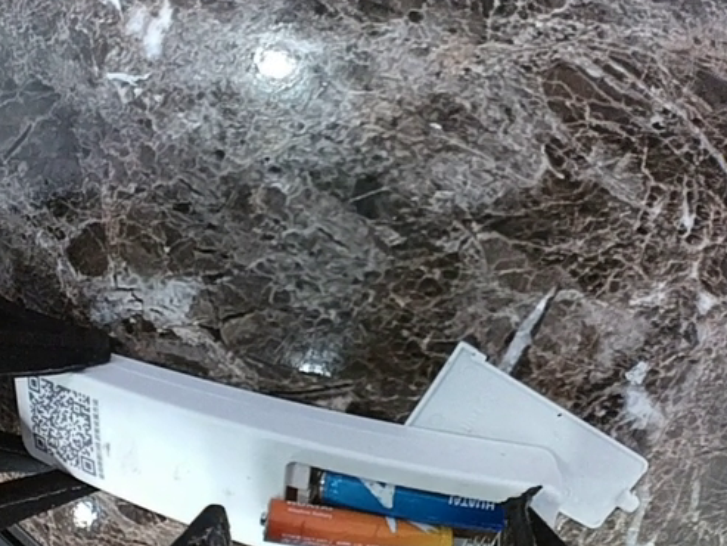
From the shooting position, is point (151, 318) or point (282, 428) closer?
point (282, 428)

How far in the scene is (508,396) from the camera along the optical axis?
0.381 ft

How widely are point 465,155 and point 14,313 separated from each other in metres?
0.126

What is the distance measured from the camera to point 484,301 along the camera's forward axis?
115 millimetres

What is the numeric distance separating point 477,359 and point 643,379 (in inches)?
1.70

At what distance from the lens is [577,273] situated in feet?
0.362

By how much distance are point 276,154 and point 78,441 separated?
0.094 m

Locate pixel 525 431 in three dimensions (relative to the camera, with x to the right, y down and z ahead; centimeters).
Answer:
(4.0, 3.9, 11.6)

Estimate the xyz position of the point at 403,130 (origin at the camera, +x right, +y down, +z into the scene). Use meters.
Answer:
(0.009, -0.033, 0.114)

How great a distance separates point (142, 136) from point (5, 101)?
6.5cm

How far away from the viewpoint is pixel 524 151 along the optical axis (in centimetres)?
11.0

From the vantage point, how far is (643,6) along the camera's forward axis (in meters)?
0.099

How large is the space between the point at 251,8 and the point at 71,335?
98 mm

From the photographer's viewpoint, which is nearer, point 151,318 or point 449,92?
point 449,92

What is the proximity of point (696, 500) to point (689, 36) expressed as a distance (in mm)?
123

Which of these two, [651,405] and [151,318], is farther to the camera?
[151,318]

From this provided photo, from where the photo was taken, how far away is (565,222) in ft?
0.360

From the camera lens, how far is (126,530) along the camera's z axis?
0.474 ft

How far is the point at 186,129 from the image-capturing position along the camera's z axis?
124mm

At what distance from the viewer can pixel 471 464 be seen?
10.3 cm

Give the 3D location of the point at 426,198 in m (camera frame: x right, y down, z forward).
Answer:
(0.015, -0.017, 0.115)
